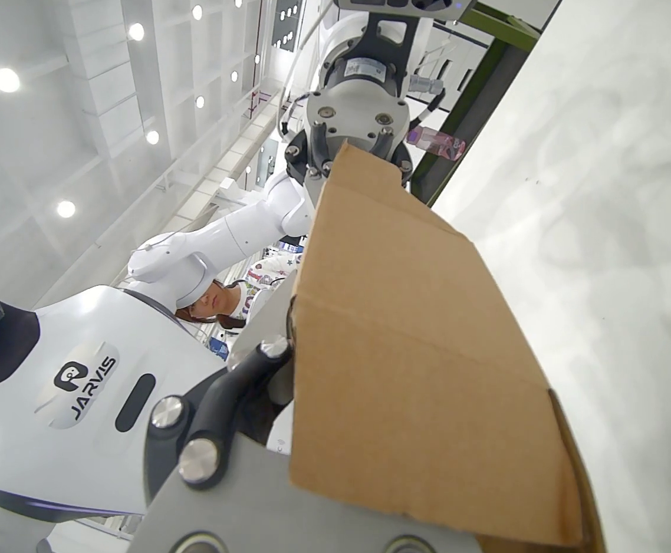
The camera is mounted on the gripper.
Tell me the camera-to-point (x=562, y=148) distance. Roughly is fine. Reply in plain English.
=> Approximately 29 centimeters.
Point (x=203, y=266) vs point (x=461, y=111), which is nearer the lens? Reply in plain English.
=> The nearer one is point (x=203, y=266).
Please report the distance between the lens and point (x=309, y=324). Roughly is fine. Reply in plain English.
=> Approximately 6 centimeters.
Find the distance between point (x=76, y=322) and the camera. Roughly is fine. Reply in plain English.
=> 34 centimeters.
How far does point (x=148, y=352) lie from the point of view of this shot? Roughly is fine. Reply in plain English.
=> Roughly 35 centimeters.
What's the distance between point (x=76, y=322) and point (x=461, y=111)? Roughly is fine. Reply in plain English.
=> About 111 centimeters.
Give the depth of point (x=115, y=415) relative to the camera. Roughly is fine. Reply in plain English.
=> The depth is 31 centimeters.
